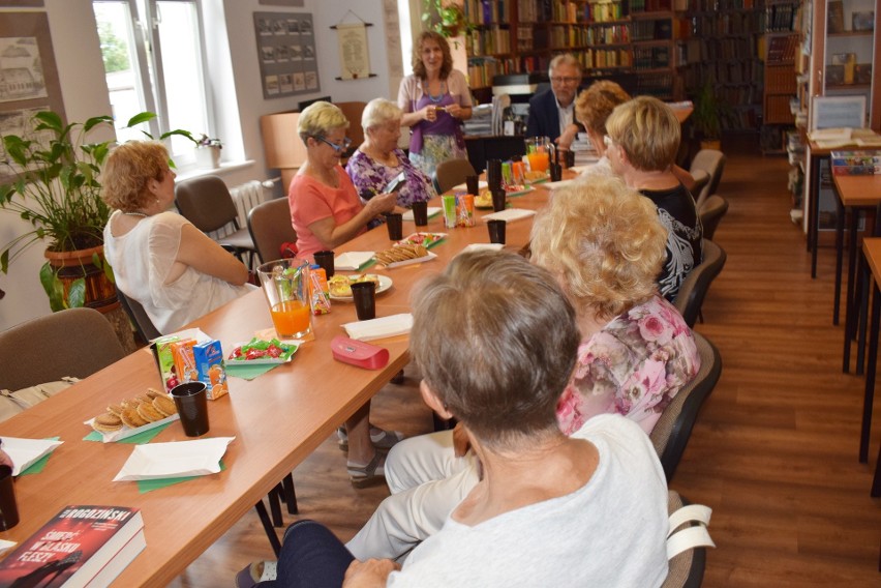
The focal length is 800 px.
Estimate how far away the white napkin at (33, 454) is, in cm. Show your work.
Endpoints: (0, 440), (61, 441)
Physical span ≈ 12.3 cm
Span in pixels = √((61 − 0)² + (441 − 440)²) = 61 px
Depth = focal length × physical span / span in pixels = 800 × 12.3 / 61 = 161.3 cm
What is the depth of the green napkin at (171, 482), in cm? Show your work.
Endpoints: (137, 488), (225, 466)
Physical span ≈ 16.1 cm
Span in pixels = √((225 − 137)² + (488 − 466)²) = 91 px
Depth = focal length × physical span / span in pixels = 800 × 16.1 / 91 = 141.5 cm
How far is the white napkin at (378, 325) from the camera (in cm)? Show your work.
Endpoints: (347, 334), (412, 322)
Physical span ≈ 17.4 cm
Span in pixels = √((412 − 347)² + (334 − 322)²) = 66 px
Depth = focal length × physical span / span in pixels = 800 × 17.4 / 66 = 210.9 cm
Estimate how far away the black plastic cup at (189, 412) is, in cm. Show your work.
Endpoints: (185, 382), (202, 435)
Physical span ≈ 11.0 cm
Span in pixels = √((202 − 185)² + (435 − 382)²) = 56 px
Depth = focal length × physical span / span in pixels = 800 × 11.0 / 56 = 157.1 cm
